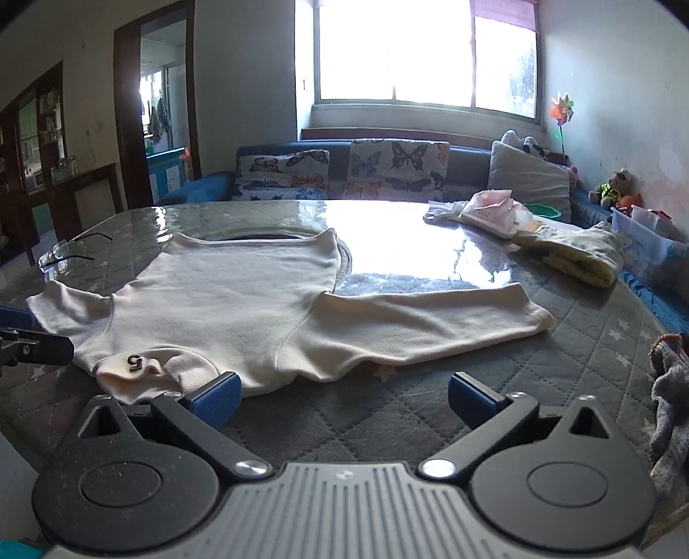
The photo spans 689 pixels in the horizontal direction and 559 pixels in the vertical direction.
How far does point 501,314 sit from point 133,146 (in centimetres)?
307.3

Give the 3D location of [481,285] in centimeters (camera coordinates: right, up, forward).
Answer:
(17.0, 1.5, 37.1)

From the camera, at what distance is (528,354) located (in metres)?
0.259

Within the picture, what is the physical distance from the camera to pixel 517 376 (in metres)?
0.237

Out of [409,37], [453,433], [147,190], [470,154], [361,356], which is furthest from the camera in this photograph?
[147,190]

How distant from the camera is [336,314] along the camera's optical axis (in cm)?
30.3

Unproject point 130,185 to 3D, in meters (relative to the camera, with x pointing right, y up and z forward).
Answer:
(-1.917, 1.006, 2.287)

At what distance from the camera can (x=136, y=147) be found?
7.202 ft

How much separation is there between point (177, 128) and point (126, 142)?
1.715m

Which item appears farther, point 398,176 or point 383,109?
point 383,109

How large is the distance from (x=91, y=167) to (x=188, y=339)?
313.4 centimetres

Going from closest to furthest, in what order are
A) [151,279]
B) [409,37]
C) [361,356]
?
[361,356] → [151,279] → [409,37]

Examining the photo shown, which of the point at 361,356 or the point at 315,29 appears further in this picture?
the point at 315,29

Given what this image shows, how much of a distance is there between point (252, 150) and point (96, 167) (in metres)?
1.688

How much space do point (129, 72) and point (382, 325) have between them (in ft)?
10.239

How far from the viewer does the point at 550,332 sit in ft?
0.934

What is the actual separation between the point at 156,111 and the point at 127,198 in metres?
1.818

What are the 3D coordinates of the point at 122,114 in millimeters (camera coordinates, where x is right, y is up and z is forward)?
(-1888, 1567, 1909)

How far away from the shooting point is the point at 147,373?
22.8 cm

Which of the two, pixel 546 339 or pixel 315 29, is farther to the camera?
pixel 315 29

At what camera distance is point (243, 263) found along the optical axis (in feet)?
1.409

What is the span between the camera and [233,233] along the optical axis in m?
0.541

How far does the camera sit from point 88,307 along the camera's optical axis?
0.323m
